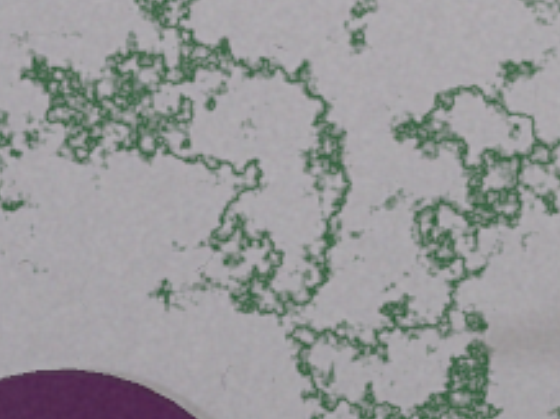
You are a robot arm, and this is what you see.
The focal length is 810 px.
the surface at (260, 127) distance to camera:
203 millimetres.
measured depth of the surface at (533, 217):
200 millimetres.
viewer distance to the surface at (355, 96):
200 millimetres.
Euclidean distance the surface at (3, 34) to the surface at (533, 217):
140 millimetres.
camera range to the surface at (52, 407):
216 millimetres.
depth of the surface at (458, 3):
193 millimetres.
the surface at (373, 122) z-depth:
200 millimetres.
